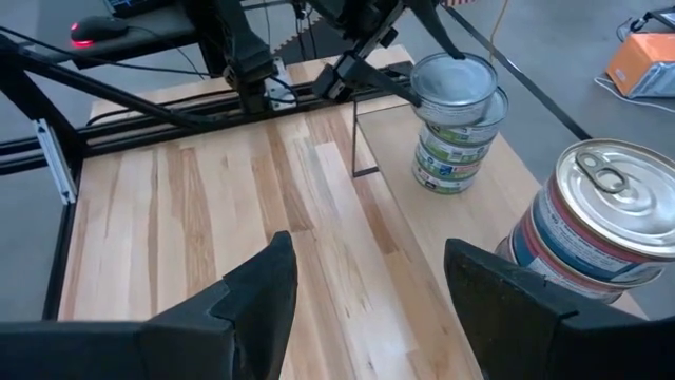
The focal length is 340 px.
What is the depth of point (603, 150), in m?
0.23
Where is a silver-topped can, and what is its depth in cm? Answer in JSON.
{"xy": [603, 206], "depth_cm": 20.2}
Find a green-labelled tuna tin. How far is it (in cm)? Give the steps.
Location: (446, 170)
Edges: (416, 156), (474, 174)
Span in the image = √((474 - 416)² + (174 - 156)²) = 61 px
Physical span ≈ 7.4 cm
Depth = focal length × physical span / span in the image = 340 × 7.4 / 61 = 41.2 cm
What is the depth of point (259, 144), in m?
0.71
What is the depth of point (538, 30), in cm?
262.3
